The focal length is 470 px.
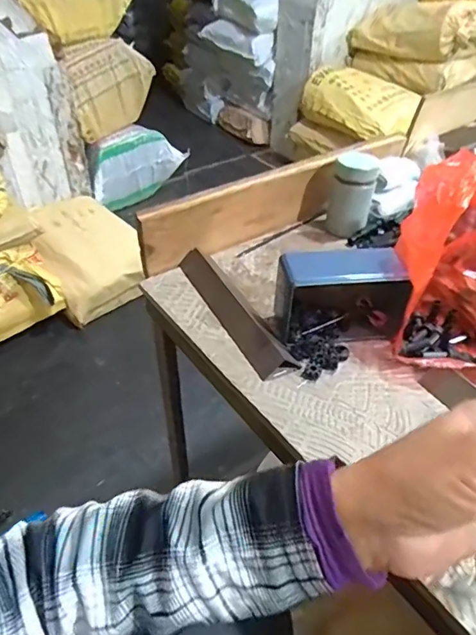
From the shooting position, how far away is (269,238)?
765 millimetres

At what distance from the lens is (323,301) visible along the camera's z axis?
1.977 feet

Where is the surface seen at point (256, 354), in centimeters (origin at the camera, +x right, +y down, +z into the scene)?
(2.1, 4.3, 54.9)

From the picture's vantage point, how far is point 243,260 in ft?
2.352

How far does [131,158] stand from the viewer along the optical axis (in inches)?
96.22

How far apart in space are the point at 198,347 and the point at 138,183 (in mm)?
2173

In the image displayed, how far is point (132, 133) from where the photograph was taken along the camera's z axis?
2445 mm

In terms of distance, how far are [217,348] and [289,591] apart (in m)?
0.360

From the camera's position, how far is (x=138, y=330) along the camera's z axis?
1.917 m

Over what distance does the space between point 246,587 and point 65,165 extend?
242.1 cm

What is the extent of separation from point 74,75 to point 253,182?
1905mm

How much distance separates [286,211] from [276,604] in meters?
0.633

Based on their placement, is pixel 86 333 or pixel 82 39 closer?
pixel 86 333

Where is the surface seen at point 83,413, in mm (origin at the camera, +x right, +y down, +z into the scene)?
(-514, 319, 1574)

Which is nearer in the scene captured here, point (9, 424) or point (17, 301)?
point (9, 424)

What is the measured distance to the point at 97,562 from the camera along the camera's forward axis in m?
0.240

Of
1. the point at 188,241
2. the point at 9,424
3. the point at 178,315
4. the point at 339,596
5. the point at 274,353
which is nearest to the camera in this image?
the point at 274,353

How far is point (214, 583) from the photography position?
0.227 metres

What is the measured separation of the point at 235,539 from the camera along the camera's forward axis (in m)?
0.223

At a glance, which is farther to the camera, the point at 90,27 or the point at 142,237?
the point at 90,27

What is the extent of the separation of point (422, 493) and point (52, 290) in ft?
5.618

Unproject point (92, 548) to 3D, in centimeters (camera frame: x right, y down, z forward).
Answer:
(-7.5, 11.9, 24.3)

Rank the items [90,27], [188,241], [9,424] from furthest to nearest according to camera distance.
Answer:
[90,27], [9,424], [188,241]
